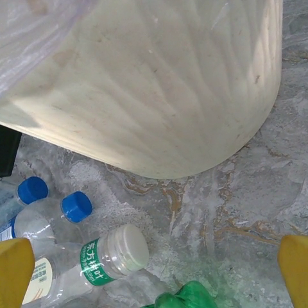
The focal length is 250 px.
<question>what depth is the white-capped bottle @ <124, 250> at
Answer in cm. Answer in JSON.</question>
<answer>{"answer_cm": 20.4}</answer>
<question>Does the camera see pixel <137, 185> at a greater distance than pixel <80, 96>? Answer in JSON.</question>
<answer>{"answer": true}</answer>
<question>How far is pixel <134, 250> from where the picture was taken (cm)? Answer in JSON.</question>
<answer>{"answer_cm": 20.9}</answer>
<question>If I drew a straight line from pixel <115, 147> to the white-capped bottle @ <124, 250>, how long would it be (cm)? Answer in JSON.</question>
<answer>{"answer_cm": 9.5}</answer>
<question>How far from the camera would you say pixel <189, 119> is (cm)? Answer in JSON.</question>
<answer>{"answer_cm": 14.9}</answer>
